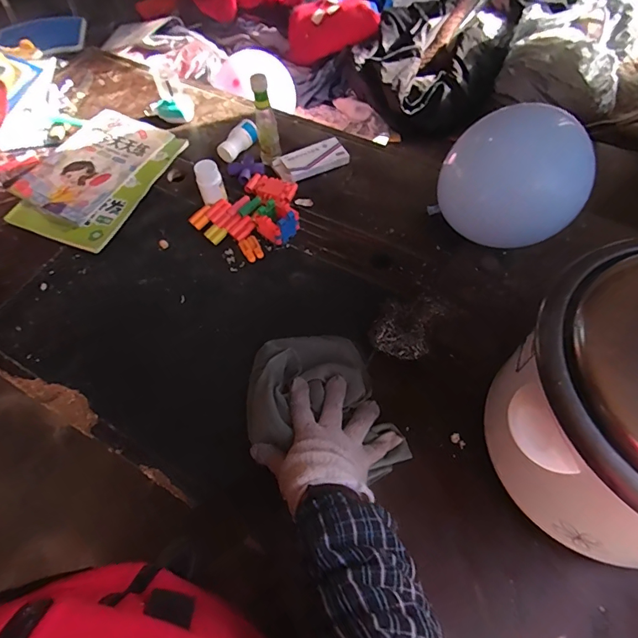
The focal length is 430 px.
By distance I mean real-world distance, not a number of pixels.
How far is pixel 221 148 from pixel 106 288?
1.070 feet

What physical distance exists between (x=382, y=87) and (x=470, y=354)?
768 mm

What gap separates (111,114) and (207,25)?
604 millimetres

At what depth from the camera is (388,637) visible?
0.265 metres

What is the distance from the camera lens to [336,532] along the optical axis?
0.349 meters

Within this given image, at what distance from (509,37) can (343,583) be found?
1204 millimetres

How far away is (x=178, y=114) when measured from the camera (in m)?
0.836

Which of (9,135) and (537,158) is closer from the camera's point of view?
(537,158)

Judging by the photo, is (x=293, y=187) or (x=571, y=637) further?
(x=293, y=187)

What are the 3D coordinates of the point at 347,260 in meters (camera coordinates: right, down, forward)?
(0.045, -0.093, 0.685)

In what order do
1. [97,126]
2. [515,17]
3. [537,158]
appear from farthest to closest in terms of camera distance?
[515,17] → [97,126] → [537,158]

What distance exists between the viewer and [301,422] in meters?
0.510

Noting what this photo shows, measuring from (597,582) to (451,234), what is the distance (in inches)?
18.82

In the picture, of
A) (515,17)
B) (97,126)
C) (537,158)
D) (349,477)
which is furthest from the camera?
(515,17)

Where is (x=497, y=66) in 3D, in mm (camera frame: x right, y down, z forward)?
(421, -595, 1018)

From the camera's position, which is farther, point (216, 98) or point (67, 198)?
point (216, 98)

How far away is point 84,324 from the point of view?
64.6 cm

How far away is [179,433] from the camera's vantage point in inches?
24.15

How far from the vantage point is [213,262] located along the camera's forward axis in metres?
0.691

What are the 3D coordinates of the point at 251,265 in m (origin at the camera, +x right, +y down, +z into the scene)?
(-0.106, -0.085, 0.683)

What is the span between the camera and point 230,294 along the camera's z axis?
66.8cm

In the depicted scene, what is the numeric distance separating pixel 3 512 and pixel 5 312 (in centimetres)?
84.2

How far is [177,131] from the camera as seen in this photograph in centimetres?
84.9
